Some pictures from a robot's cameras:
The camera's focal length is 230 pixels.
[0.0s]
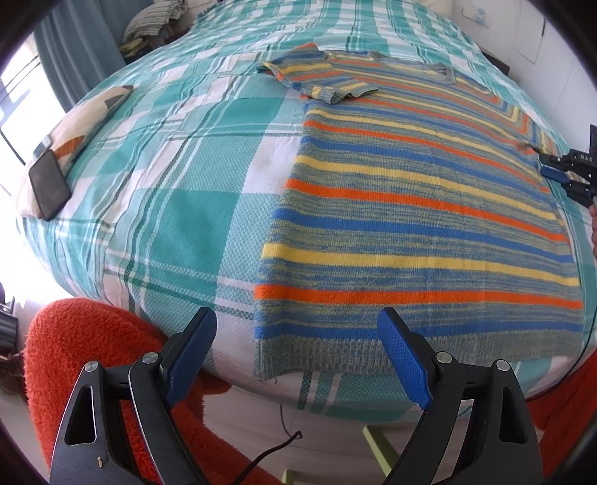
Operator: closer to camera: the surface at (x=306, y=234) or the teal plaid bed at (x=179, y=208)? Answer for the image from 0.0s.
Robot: The surface at (x=306, y=234).
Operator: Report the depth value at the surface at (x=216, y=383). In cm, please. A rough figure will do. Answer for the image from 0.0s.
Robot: 21 centimeters.
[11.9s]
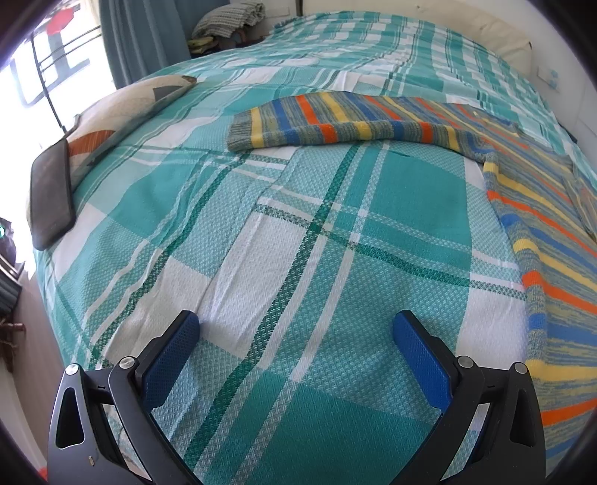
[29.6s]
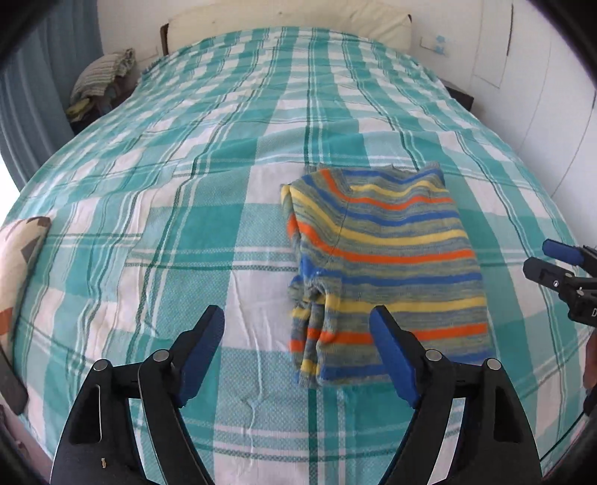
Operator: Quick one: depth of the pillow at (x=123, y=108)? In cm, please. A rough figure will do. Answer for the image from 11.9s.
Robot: 23 centimeters.
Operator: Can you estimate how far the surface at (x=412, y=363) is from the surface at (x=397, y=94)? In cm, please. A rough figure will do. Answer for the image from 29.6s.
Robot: 84 centimeters.
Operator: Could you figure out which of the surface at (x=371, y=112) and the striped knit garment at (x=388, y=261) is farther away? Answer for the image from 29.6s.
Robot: The surface at (x=371, y=112).
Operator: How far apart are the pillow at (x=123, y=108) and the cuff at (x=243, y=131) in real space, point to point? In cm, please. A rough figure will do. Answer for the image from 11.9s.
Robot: 26 centimeters.
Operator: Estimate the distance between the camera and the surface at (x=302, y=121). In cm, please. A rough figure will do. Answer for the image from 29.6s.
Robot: 40 centimeters.
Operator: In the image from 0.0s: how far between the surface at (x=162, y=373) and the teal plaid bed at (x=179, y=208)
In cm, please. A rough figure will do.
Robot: 16 centimeters.
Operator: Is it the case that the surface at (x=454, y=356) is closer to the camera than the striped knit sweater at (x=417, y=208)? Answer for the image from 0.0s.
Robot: Yes.
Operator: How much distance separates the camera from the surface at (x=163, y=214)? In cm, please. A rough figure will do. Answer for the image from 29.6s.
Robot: 26 centimeters.
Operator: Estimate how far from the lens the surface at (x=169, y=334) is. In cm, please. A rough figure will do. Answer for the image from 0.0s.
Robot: 17 centimeters.
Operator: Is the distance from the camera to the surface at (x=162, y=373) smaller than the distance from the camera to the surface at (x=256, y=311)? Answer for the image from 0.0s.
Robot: Yes.
